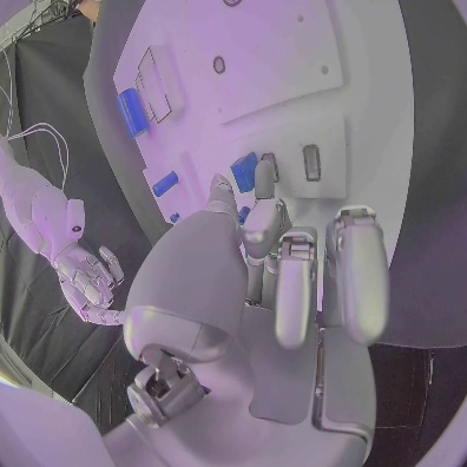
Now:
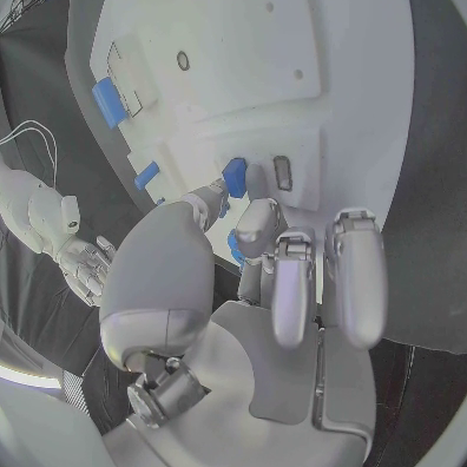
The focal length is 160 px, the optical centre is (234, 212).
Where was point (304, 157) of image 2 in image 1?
[331, 144]
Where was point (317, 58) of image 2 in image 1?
[338, 56]
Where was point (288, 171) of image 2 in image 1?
[317, 160]
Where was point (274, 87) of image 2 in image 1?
[304, 82]
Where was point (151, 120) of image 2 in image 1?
[175, 129]
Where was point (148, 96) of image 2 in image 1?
[176, 102]
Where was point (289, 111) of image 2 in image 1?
[316, 104]
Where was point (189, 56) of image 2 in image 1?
[225, 60]
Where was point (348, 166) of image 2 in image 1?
[369, 150]
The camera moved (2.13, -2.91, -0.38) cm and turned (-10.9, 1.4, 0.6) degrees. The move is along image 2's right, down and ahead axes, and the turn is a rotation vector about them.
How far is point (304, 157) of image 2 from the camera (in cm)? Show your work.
Match in image 1: (331, 144)
Lens distortion: too large to triangulate
Estimated depth ~ 9.3 cm
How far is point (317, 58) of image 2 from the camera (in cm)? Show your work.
Match in image 1: (338, 56)
Lens distortion: too large to triangulate
Estimated depth ~ 5.7 cm
